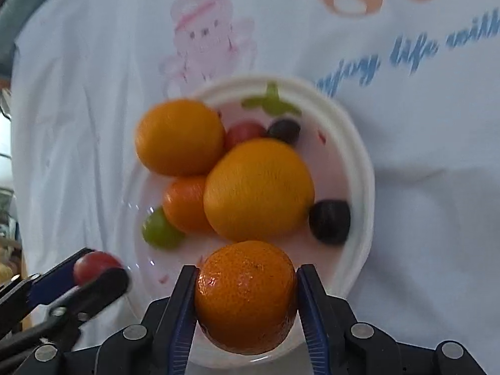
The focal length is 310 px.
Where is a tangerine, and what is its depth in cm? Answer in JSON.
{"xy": [244, 297], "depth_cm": 9.5}
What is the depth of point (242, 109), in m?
0.220
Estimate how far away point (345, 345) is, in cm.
7.4
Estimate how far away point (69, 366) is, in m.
0.065
